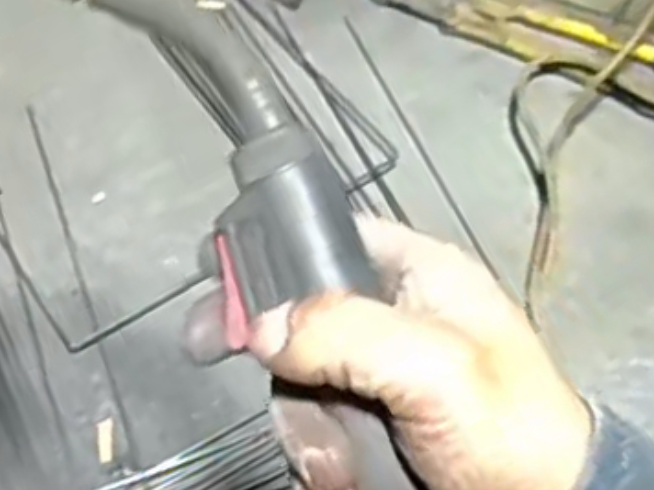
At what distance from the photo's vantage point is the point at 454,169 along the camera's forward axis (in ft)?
3.386

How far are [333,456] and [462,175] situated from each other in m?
0.754

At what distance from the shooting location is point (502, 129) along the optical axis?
1.055m

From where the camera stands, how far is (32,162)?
990 millimetres

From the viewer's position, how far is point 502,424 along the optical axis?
28.4cm

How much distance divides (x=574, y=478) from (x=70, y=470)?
63.9 cm

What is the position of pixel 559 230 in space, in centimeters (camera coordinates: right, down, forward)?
(19.8, -1.4, 98.0)

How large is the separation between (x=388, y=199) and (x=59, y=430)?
36.2 cm

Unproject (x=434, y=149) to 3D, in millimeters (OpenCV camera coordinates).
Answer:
(98, -91, 1039)

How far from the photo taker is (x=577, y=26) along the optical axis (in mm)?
1099

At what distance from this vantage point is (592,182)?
1029 mm

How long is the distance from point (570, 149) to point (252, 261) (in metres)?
0.766

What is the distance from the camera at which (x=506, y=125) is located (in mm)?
1054

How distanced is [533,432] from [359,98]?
0.799 m

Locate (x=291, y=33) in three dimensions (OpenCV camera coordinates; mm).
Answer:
(-39, -216, 1094)

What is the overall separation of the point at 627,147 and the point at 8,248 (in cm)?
58.2

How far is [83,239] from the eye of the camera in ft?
3.149

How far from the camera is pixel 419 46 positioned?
1093 mm
